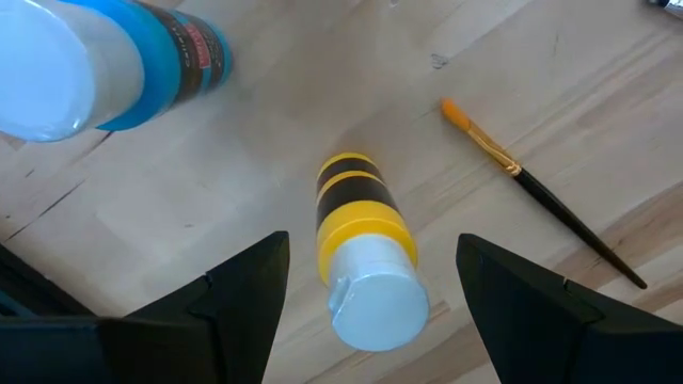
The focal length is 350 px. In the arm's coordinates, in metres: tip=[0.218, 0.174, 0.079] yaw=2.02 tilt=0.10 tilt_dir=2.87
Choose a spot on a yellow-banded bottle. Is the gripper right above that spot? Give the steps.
Yellow-banded bottle: at (363, 251)
Going straight down, the gripper lands at: (375, 255)
Gap right in the picture ≈ -0.006 m
Gap up in the picture ≈ 0.006 m
Picture right, in the arm's axes = (cos(yaw), sin(yaw)) = (cos(2.02), sin(2.02)) = (-0.434, 0.901)
Picture up, in the arm's axes = (-sin(yaw), cos(yaw)) = (-0.901, -0.434)
Move = gap right × picture right + gap up × picture up = -0.006 × (-0.434, 0.901) + 0.006 × (-0.901, -0.434) = (-0.003, -0.008) m
Goal = tip + move = (0.218, 0.174) + (-0.003, -0.008) = (0.215, 0.166) m
Distance to move = √((-0.003)² + (-0.008)²) = 0.009 m
Lined up (within 0.02 m)? 0.009 < 0.02, so yes
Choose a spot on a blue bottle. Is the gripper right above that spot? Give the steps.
Blue bottle: at (101, 64)
Going straight down, the gripper lands at: (375, 255)
Gap right in the picture ≈ -0.061 m
Gap up in the picture ≈ 0.055 m
Picture right, in the arm's axes = (cos(yaw), sin(yaw)) = (cos(2.02), sin(2.02)) = (-0.434, 0.901)
Picture up, in the arm's axes = (-sin(yaw), cos(yaw)) = (-0.901, -0.434)
Move = gap right × picture right + gap up × picture up = -0.061 × (-0.434, 0.901) + 0.055 × (-0.901, -0.434) = (-0.023, -0.079) m
Goal = tip + move = (0.218, 0.174) + (-0.023, -0.079) = (0.195, 0.095) m
Distance to move = √((-0.023)² + (-0.079)²) = 0.082 m
Lined up (within 0.02 m)? 0.082 ≥ 0.02, so no
